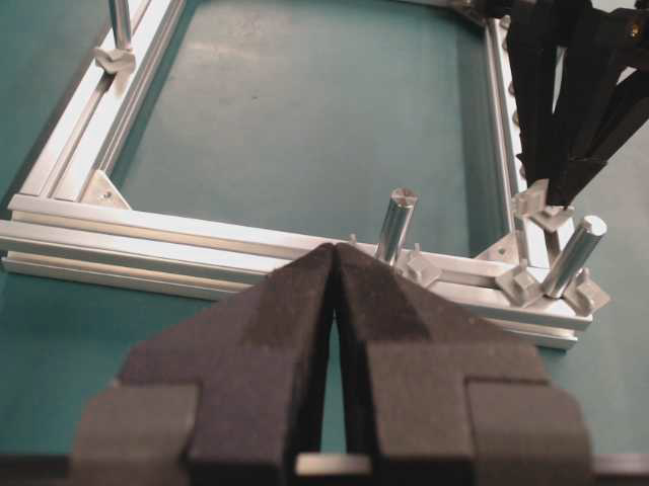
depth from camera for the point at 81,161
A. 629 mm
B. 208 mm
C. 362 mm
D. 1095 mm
C
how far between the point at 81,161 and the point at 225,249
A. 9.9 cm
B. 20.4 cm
A
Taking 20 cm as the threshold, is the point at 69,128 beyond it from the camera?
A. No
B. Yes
B
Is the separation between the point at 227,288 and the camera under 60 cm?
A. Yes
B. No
A
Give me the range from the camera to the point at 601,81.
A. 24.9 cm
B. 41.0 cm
A
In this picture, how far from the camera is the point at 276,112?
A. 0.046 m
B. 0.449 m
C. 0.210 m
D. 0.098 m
B
